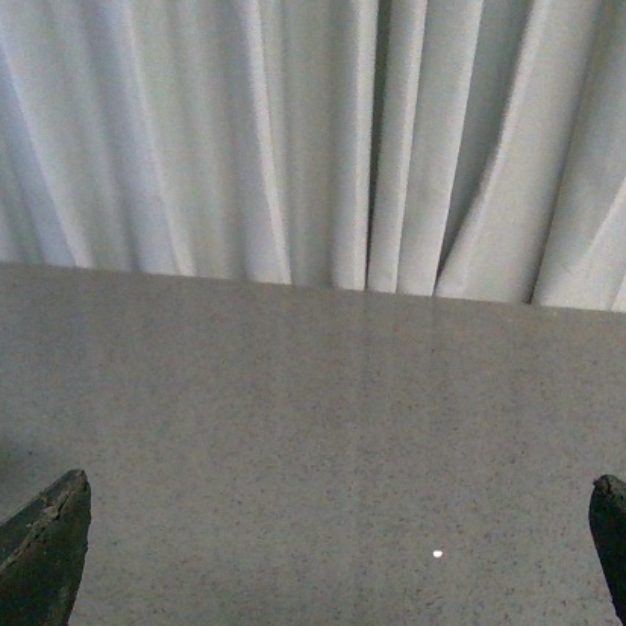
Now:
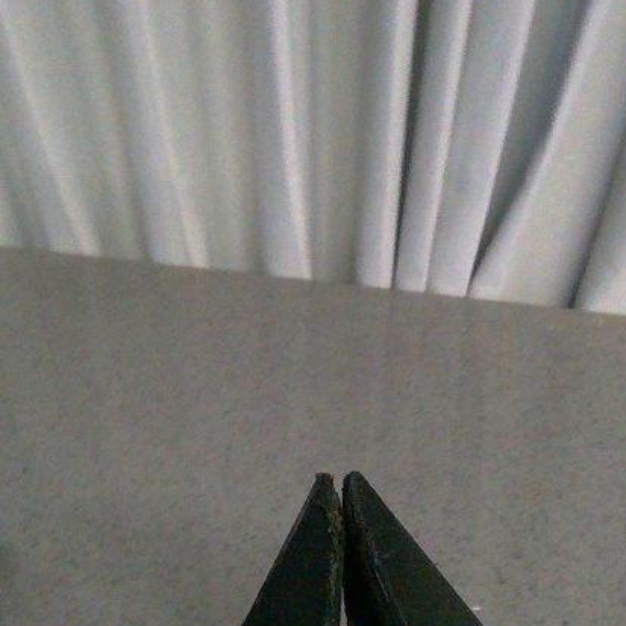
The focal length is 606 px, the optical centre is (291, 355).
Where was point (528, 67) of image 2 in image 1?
[476, 86]
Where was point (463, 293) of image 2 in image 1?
[430, 292]
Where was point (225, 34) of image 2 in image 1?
[206, 60]
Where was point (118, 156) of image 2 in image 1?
[109, 173]
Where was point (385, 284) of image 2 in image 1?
[359, 286]
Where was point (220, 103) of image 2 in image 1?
[203, 123]
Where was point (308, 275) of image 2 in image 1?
[288, 280]
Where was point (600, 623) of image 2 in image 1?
[546, 562]
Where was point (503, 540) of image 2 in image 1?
[463, 498]
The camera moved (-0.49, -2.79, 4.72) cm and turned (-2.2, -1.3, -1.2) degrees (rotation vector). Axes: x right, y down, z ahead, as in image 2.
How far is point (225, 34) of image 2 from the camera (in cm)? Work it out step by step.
Match in image 1: (206, 60)
Lens distortion: small
Corrected for the turn = (206, 60) rotated by (2.2, 1.3, 1.2) degrees = (225, 30)
Parallax in y = 30 - 34 = -4 px, too small to triangulate
Depth by eye ~ 53.5 cm
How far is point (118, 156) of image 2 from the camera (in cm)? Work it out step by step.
Match in image 1: (109, 173)
Lens distortion: small
Corrected for the turn = (109, 173) rotated by (2.2, 1.3, 1.2) degrees = (126, 145)
Parallax in y = 145 - 156 = -11 px
Pixels from centre = 145 - 355 = -210 px
Depth = (focal length * move down - pixels from centre * move ahead) / parallax = (606 * (-2.79) - (-210) * 4.72) / (-11) = (-1690.74 - (-991.2)) / (-11) = -699.54 / (-11) = 63.6 cm
